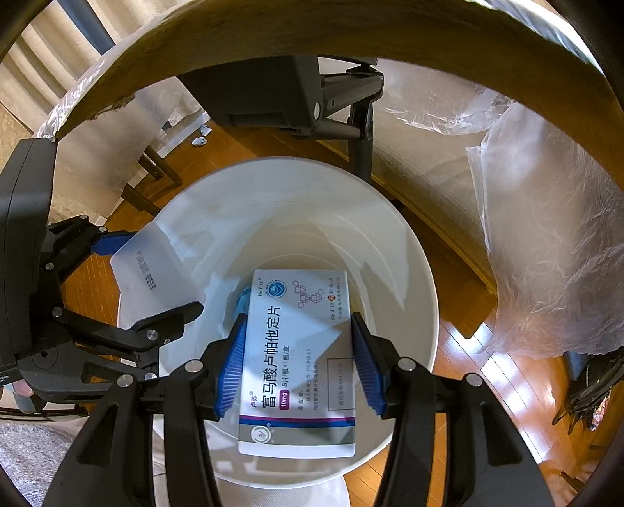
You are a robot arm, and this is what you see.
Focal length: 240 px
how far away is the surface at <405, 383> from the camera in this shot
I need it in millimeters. 68 millimeters
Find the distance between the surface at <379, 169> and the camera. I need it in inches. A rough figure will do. 29 inches
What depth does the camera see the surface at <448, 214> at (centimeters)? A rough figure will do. 60 centimeters
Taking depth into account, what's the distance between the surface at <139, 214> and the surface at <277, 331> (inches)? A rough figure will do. 60 inches
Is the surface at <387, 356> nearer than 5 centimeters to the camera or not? no
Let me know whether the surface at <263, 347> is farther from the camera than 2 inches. yes
